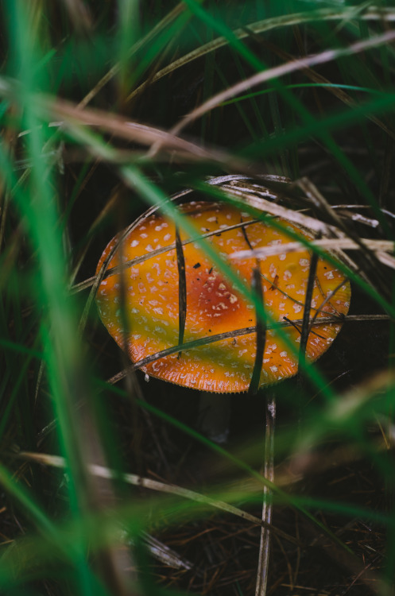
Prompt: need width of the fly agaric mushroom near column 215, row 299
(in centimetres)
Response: Approx. 13.3 centimetres

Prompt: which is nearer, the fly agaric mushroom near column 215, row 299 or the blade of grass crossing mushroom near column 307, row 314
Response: The blade of grass crossing mushroom

